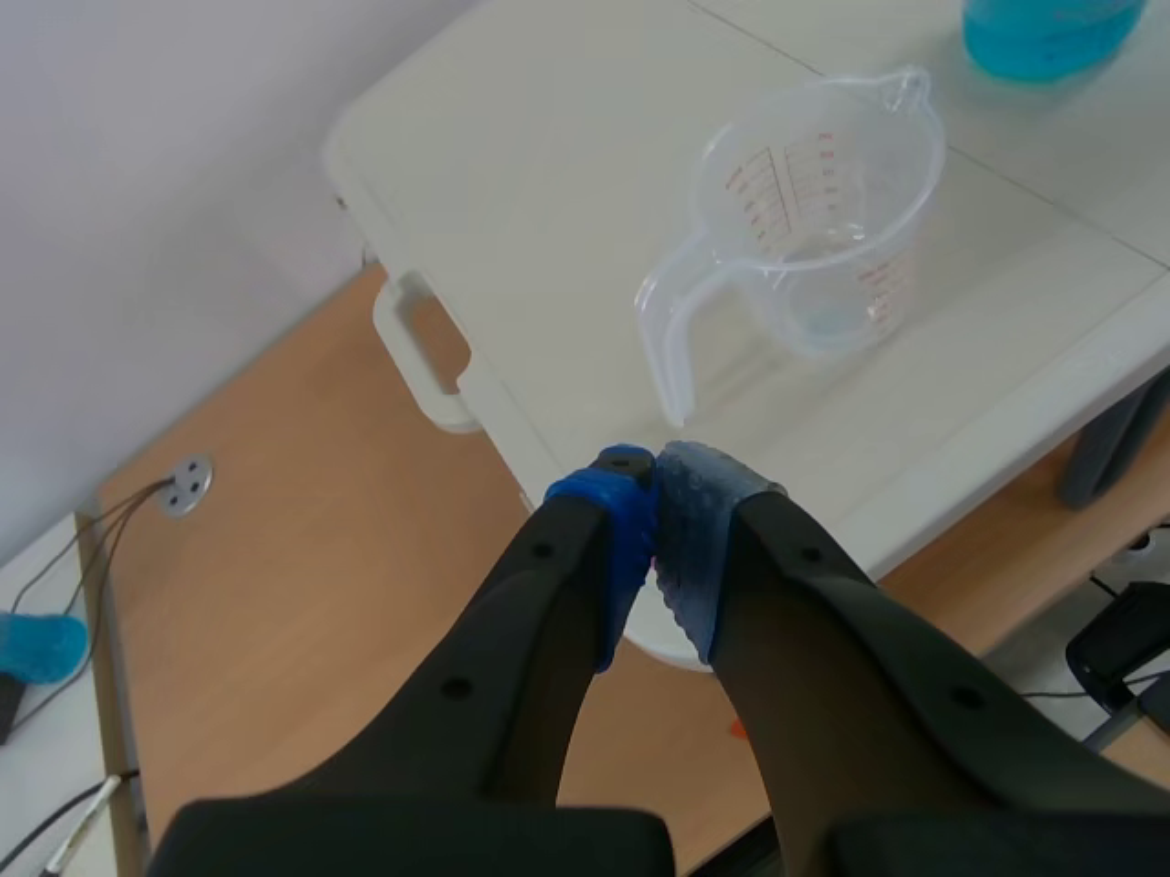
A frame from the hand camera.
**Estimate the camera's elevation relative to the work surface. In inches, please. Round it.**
11 in

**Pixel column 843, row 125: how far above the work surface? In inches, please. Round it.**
3 in

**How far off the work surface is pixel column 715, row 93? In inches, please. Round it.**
0 in

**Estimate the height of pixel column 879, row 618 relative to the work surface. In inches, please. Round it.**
8 in

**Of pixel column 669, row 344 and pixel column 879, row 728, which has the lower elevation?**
pixel column 669, row 344

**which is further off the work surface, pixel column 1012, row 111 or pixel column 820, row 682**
pixel column 820, row 682

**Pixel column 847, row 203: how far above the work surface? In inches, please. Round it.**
1 in

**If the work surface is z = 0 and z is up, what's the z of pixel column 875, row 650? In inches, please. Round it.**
8 in

